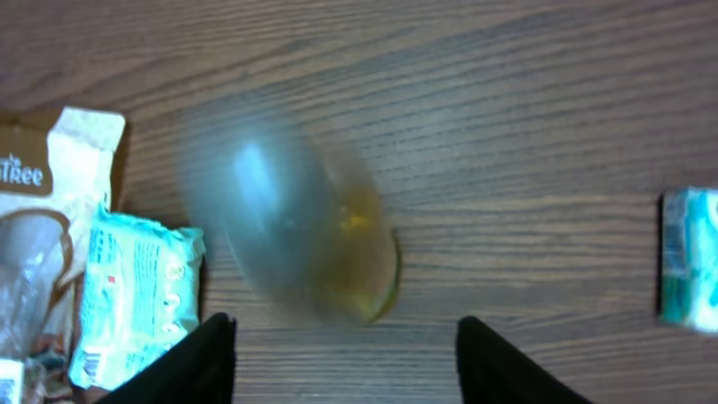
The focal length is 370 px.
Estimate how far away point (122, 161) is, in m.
0.255
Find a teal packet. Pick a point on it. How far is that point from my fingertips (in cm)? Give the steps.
Where the fingertips would meet: at (355, 334), depth ≈ 9.5 cm
Teal packet: at (138, 308), depth ≈ 22.2 cm
Forward = object depth - fingertip depth = 22.2 - 9.5 = 12.7 cm
Right of the fingertips ≈ -13.4 cm
Down from the fingertips ≈ 3.1 cm
Straight-line distance = √(forward² + right² + down²) = √(12.7² + (-13.4)² + 3.1²) = 18.7 cm
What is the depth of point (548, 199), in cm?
22.5
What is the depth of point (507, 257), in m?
0.226
